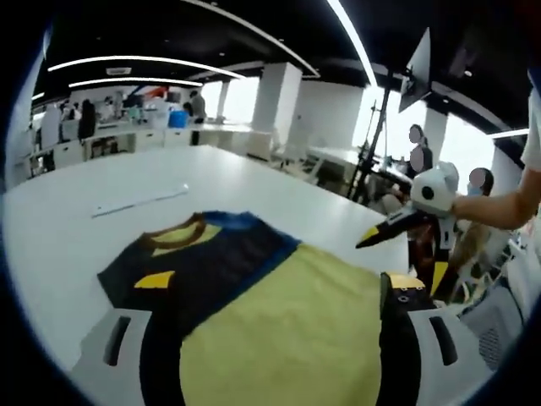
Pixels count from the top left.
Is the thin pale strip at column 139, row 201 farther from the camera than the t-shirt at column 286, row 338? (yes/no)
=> Yes.
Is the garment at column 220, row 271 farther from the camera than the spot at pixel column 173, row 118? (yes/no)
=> No.
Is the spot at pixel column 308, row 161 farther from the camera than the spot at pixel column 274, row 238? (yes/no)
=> Yes.
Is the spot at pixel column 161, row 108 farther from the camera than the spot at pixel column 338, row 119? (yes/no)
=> No.
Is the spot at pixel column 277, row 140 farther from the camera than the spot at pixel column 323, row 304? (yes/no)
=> Yes.
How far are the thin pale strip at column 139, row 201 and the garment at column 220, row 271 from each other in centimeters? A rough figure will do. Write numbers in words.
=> Thirty centimetres.
